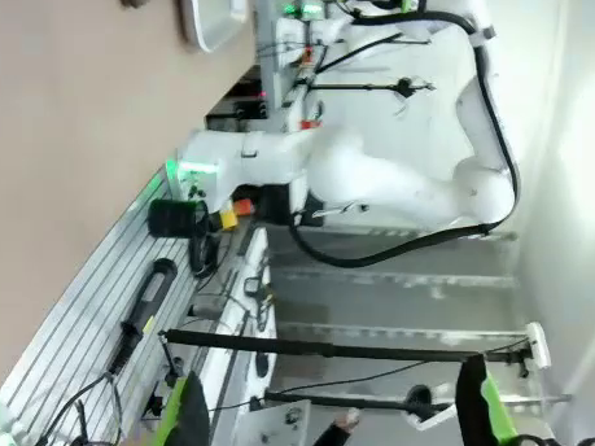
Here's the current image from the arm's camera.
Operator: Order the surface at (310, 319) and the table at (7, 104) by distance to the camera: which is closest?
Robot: The table at (7, 104).
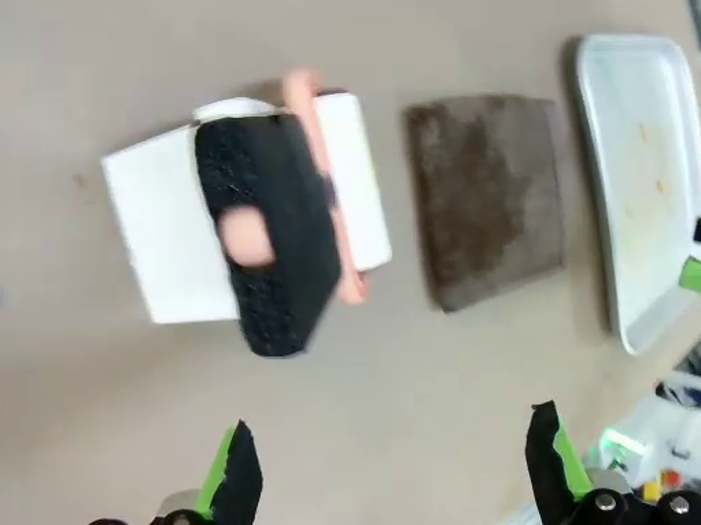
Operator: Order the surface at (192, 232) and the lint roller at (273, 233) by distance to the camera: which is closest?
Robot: The lint roller at (273, 233).
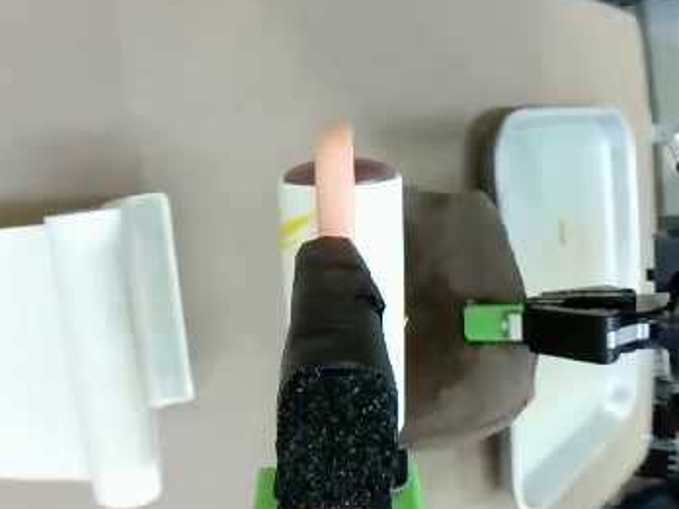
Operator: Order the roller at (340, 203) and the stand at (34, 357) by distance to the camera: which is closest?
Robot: The roller.
